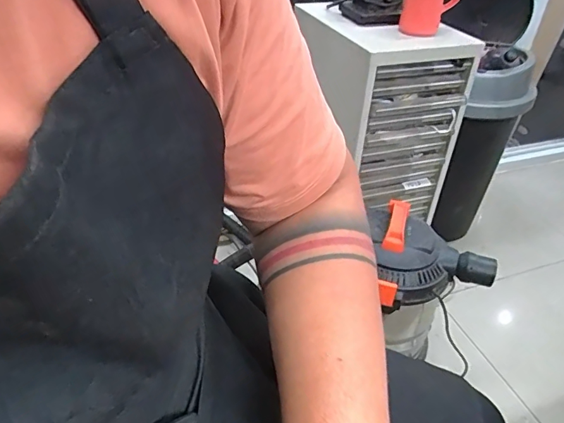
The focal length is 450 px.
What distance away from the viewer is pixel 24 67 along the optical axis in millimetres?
158

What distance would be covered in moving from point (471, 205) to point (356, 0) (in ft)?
2.357

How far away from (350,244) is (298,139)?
0.277 feet

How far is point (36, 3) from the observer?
160mm

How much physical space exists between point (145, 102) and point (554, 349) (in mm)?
1431

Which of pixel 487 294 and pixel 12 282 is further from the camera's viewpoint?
pixel 487 294

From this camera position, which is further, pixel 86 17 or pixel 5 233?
pixel 86 17

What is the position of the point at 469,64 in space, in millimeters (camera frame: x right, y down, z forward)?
(413, -325, 990)

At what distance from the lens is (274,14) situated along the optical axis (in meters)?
0.257

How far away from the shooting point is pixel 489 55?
4.162ft

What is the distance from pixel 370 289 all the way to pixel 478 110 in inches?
40.39

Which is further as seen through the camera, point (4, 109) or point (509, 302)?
point (509, 302)

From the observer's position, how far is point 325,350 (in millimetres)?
283

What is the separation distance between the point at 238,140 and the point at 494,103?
43.28 inches

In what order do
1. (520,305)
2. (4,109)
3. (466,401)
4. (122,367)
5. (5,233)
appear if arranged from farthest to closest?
(520,305), (466,401), (122,367), (4,109), (5,233)

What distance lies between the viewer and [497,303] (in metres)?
1.410

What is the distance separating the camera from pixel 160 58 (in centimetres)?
19.5

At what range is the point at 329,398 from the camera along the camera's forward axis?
0.262 m

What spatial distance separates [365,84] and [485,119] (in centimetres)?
44.7

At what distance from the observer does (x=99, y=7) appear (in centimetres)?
17.0

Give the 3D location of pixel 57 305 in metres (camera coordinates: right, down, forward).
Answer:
(-0.068, 0.028, 0.136)

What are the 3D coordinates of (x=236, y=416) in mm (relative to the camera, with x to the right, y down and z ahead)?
(-31, 139, 310)

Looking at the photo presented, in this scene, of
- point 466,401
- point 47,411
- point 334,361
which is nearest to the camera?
point 47,411
